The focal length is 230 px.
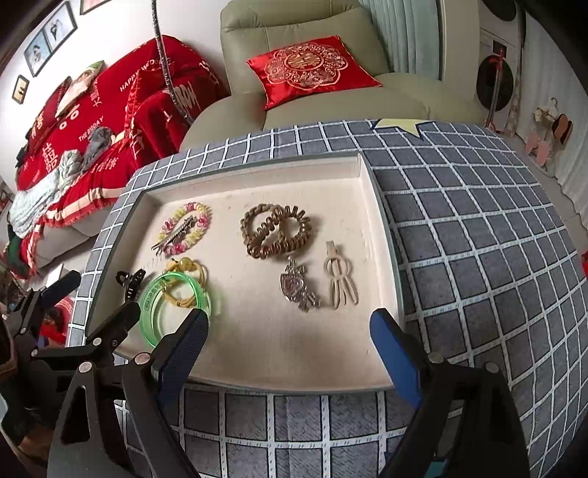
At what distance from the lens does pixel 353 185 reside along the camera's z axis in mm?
229

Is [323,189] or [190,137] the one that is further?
[190,137]

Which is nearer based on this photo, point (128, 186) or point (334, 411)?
point (334, 411)

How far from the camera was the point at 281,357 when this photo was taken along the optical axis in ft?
0.496

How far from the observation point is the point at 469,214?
7.11 inches

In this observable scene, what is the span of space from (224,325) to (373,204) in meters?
0.161

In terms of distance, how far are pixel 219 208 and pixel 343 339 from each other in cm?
18.8

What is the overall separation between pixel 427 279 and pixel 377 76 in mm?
944

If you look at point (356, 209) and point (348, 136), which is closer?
point (356, 209)

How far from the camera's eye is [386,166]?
238 mm

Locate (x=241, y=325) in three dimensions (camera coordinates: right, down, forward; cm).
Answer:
(-3.6, 5.9, 16.9)

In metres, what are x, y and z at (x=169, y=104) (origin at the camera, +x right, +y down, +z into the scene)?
(-0.425, -0.527, 0.606)

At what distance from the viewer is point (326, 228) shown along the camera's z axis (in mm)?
204

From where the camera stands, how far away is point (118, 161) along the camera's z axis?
739mm

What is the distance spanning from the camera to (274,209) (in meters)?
0.219

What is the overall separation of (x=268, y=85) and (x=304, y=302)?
798 millimetres

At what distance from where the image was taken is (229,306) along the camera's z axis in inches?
7.08
